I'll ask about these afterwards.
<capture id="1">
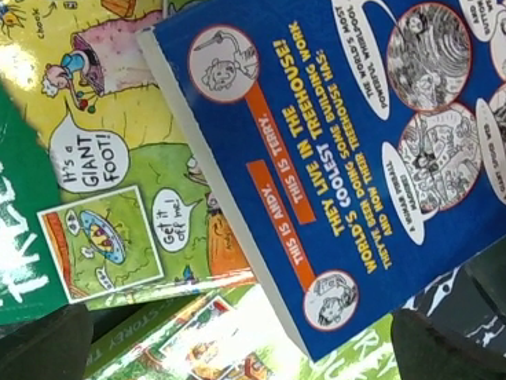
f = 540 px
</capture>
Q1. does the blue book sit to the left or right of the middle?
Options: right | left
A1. right

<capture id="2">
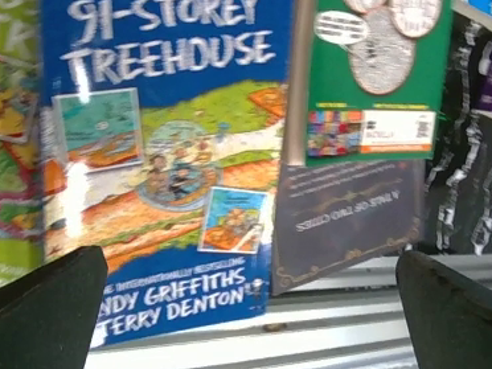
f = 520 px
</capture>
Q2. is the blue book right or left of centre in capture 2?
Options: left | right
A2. left

